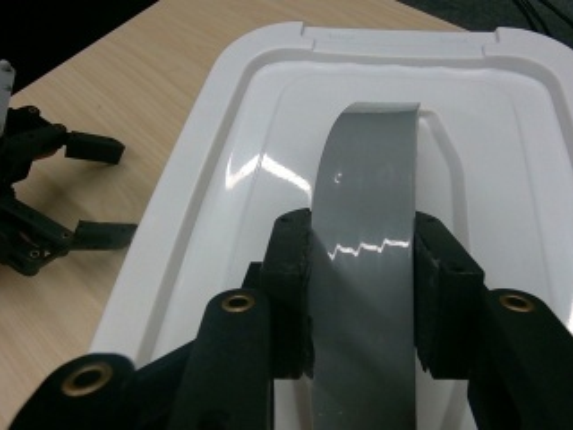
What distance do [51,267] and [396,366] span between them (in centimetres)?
31.3

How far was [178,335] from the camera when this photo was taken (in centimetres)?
14.4

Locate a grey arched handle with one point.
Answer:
(369, 169)

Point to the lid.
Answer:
[514, 135]

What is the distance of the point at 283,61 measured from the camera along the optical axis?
0.630ft

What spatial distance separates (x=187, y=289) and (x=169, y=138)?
0.762 ft

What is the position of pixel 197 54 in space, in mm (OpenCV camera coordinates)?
(-91, -167, 412)

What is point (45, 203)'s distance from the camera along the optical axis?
1.132 feet

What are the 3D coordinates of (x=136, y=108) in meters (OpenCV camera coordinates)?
(-0.142, -0.102, 0.386)

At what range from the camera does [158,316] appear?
14.7 centimetres

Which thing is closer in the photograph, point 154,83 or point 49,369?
point 49,369

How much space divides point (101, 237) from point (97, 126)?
0.489ft

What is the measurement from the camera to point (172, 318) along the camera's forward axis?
0.150 m

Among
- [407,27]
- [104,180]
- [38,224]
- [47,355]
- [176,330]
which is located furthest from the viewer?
[407,27]

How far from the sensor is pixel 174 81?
39.7 centimetres

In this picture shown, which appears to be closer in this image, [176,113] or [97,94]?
[176,113]

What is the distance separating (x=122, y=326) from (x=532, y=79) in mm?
196

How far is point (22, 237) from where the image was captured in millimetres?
256

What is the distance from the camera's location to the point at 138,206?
328 millimetres
